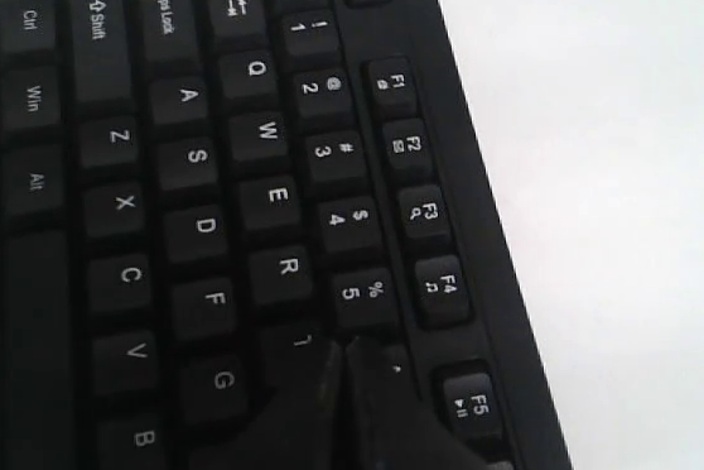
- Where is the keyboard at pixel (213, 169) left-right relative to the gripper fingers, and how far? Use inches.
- Left: 1.3 inches
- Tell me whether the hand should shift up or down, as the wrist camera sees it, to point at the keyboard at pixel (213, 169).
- Up
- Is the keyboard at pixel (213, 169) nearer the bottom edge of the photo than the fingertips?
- No
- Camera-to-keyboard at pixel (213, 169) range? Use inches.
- 6.3 inches
